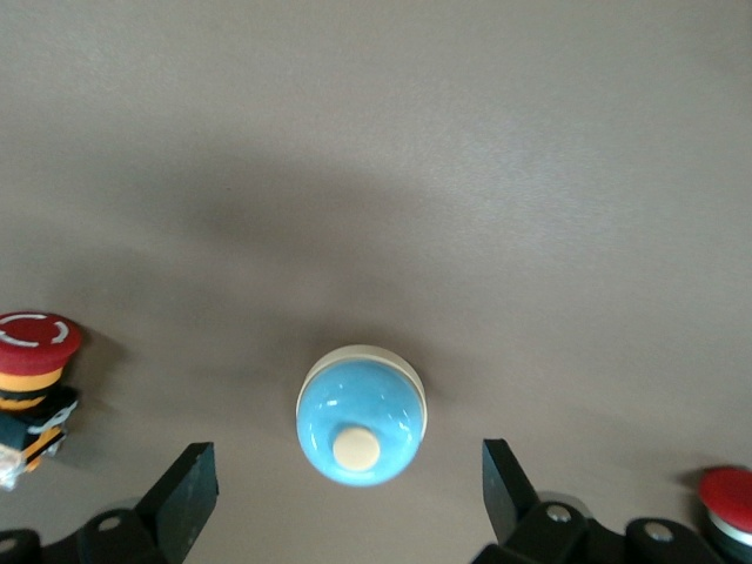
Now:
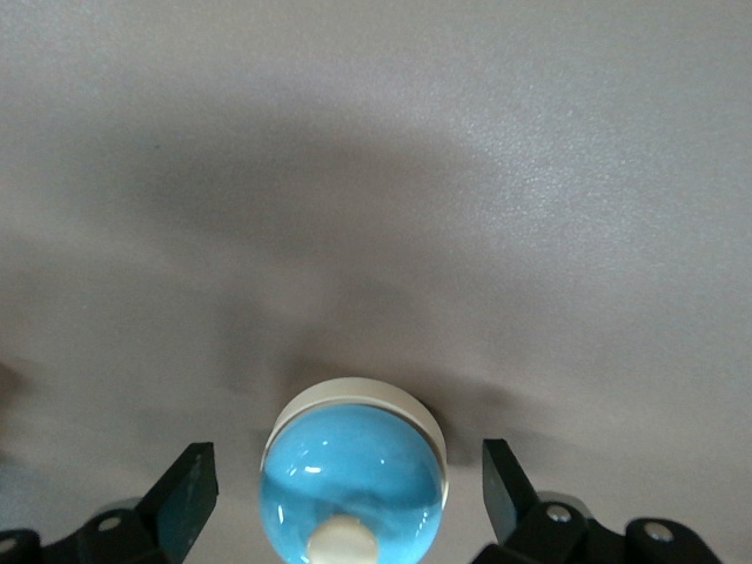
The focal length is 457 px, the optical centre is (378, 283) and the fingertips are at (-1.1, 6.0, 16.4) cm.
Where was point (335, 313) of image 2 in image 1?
[346, 298]
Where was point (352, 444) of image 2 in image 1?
[361, 385]
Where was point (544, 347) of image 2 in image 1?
[490, 321]
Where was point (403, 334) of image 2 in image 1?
[394, 312]
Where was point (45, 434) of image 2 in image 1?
[140, 390]
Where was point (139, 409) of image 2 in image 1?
[207, 369]
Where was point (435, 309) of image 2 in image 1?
[415, 295]
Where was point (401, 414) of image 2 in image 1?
[393, 366]
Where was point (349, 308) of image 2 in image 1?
[356, 295]
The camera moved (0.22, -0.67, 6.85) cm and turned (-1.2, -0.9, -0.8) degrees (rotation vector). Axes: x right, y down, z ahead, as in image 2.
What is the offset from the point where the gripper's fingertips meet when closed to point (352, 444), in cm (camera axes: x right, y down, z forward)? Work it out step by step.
Same point in image 1: (361, 385)
Lens distortion: small
With the camera's turn undone = (361, 385) rotated by (1.2, 0.9, 0.8) degrees = (367, 375)
Shift in y = 375 - 444 = -69 px
Pixels from centre = 375 - 283 = 92 px
Depth = (focal length * move down - pixels from centre * move ahead) / shift = (457 * (-0.67) - 92 * 6.85) / (-69) = (-306.19 - 630.2) / (-69) = -936.39 / (-69) = 13.6 cm
Right of the camera = (x - centre x) * depth / focal length = (352 - 378) * 13.6 / 457 = -0.8 cm
Down from the camera = (y - centre y) * depth / focal length = (444 - 283) * 13.6 / 457 = 4.8 cm
From the fingertips = (right, down, depth) - fingertips = (-0.8, 4.8, 13.6) - (-1.1, 6.0, 16.4) = (0.3, -1.2, -2.8) cm
Between the fingers? maybe
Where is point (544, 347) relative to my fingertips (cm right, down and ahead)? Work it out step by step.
Same point in image 1: (490, 321)
Lens distortion: small
With the camera's turn undone = (490, 321) rotated by (1.2, 0.9, 0.8) degrees = (497, 313)
Shift in x = 497 - 544 = -47 px
Pixels from centre = 497 - 378 = 119 px
Depth = (focal length * move right - pixels from centre * move ahead) / shift = (457 * 0.22 - 119 * 6.85) / (-47) = (100.54 - 815.15) / (-47) = -714.61 / (-47) = 15.2 cm
Right of the camera = (x - centre x) * depth / focal length = (544 - 378) * 15.2 / 457 = 5.5 cm
Down from the camera = (y - centre y) * depth / focal length = (347 - 283) * 15.2 / 457 = 2.1 cm
From the fingertips = (right, down, depth) - fingertips = (5.5, 2.1, 15.2) - (-1.1, 6.0, 16.4) = (6.6, -3.9, -1.2) cm
Between the fingers? no
